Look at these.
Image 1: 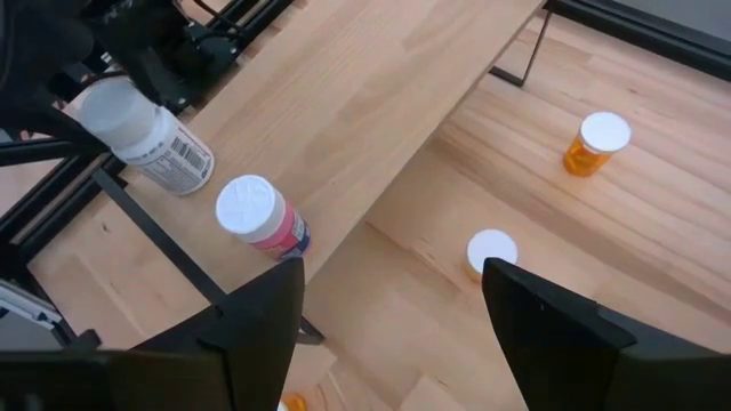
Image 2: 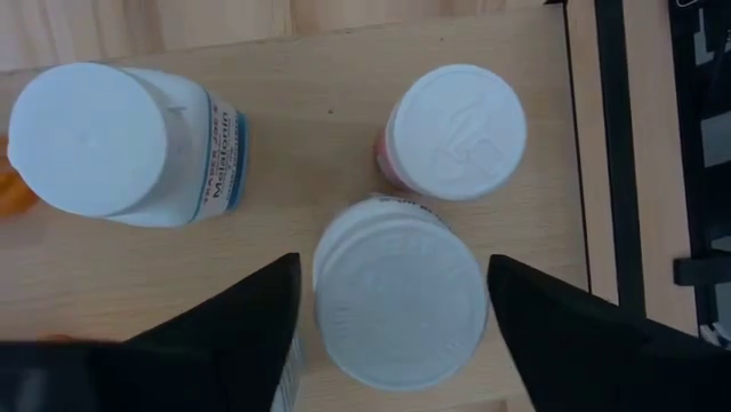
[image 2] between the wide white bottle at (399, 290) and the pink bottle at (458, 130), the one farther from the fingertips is the pink bottle.
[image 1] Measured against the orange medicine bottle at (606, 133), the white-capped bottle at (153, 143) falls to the left in the image.
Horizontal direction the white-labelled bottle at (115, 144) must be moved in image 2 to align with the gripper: right.
